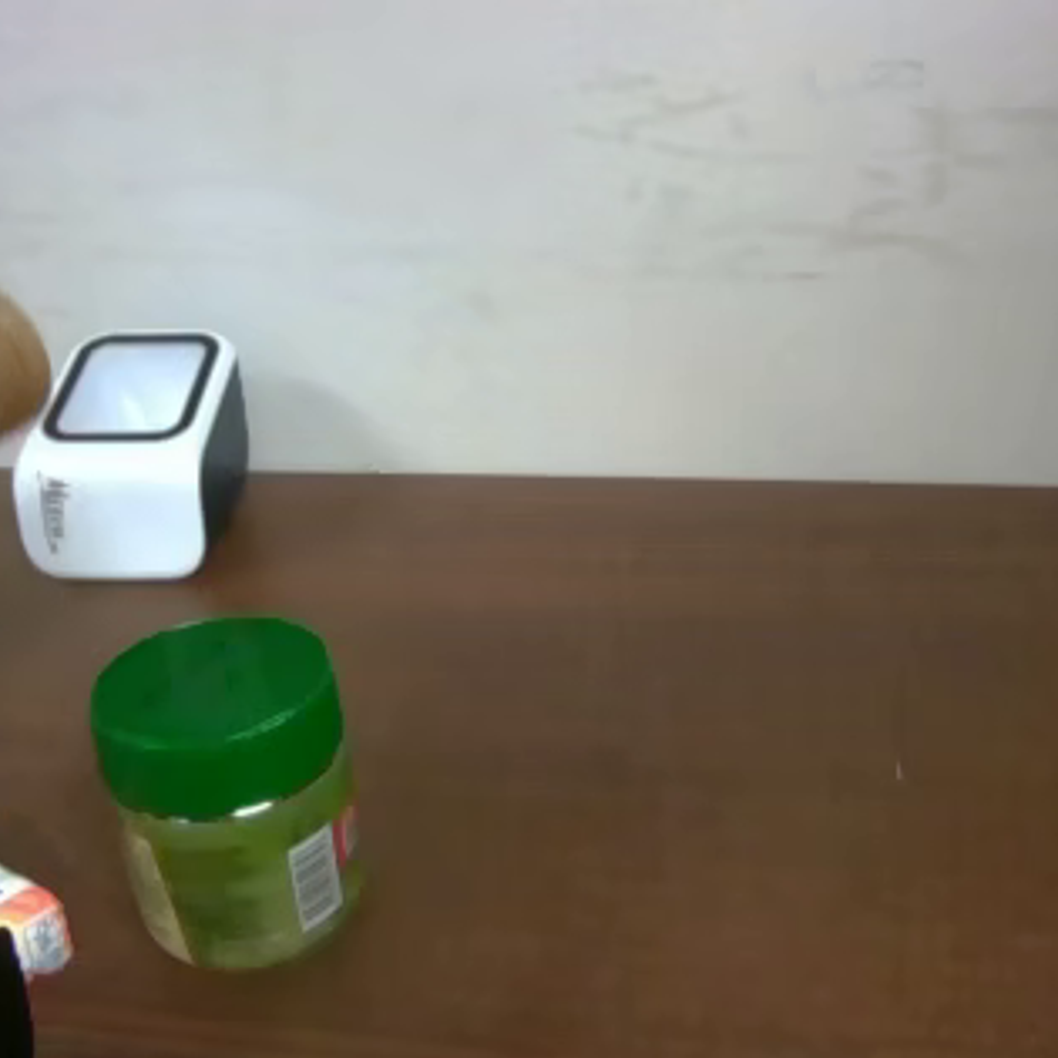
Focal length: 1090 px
**Question:** Tapping the barcode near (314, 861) on its right edge sends it which way, toward the centre or away from the centre of the image?
(A) toward the centre
(B) away from the centre
**Answer:** B

**Question:** Turning the image 90 degrees counterclockwise, in which half would the barcode land, top or bottom?
(A) bottom
(B) top
**Answer:** A

